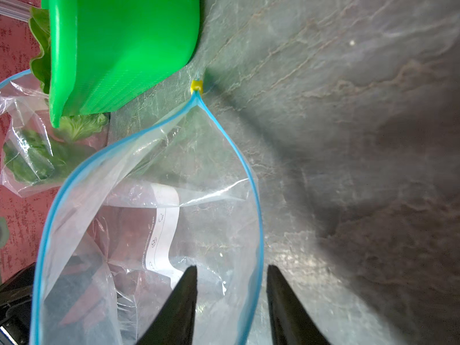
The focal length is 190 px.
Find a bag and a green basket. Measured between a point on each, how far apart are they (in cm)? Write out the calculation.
Bag: pixel (177, 201), depth ≈ 21.0 cm
Green basket: pixel (121, 43), depth ≈ 12.4 cm
Offset in the image plane ≈ 10.9 cm
Depth offset = 21.0 - 12.4 = 8.6 cm
Straight-line distance = √(offset in the image plane² + depth offset²) = √(10.9² + 8.6²) = 13.9 cm
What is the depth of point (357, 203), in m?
0.09
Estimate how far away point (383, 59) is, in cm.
7.9
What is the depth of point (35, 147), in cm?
36.5
